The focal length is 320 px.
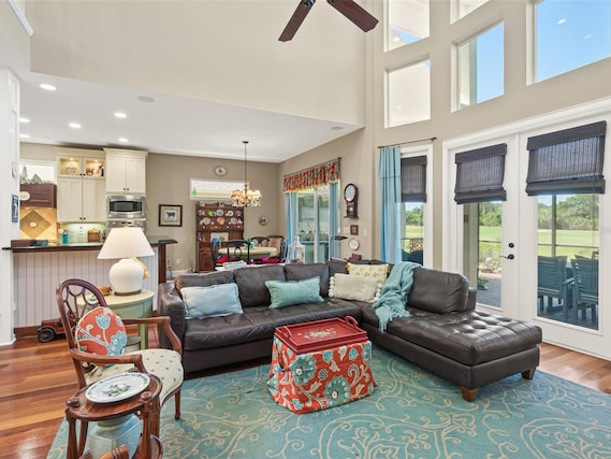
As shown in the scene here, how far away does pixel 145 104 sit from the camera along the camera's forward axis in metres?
4.37

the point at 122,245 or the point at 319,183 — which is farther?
the point at 319,183

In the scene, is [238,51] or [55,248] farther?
[238,51]

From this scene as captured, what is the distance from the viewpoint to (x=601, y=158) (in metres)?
3.14

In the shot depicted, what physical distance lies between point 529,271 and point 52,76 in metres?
5.87

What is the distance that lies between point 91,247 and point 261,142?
387 cm

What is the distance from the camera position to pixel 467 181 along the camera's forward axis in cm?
431

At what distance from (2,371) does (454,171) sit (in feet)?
17.8

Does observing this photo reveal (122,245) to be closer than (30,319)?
Yes

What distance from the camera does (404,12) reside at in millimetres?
5143

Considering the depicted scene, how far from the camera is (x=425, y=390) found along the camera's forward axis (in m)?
2.49

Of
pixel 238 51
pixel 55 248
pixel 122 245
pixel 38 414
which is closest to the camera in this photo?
pixel 38 414

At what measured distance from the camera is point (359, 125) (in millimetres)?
5416

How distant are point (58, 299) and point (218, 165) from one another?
6.57 meters

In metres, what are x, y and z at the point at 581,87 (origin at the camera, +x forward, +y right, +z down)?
(3.23, 2.70, -1.39)

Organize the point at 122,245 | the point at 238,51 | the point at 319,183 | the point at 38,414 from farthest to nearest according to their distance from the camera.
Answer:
the point at 319,183
the point at 238,51
the point at 122,245
the point at 38,414

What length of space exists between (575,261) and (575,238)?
250mm

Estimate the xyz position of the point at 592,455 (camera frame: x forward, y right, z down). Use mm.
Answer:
(1858, 1614, 1272)

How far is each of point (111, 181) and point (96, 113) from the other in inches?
86.5

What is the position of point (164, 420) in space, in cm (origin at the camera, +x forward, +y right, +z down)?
(207, -93, 126)

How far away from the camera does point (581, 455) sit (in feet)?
6.08

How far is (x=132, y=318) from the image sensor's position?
247cm

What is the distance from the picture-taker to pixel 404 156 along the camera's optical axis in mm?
5049
